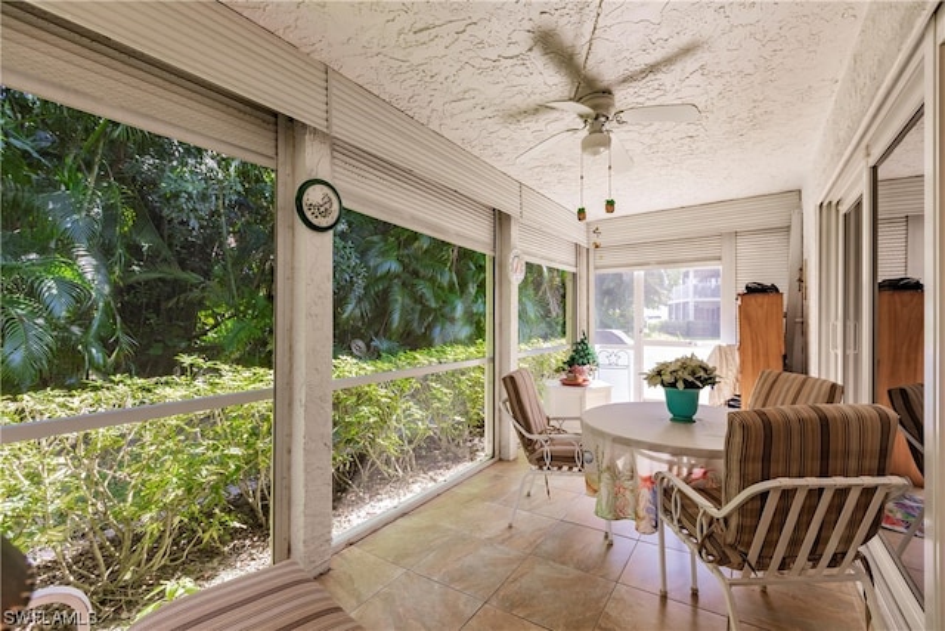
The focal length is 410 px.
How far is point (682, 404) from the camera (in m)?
2.139
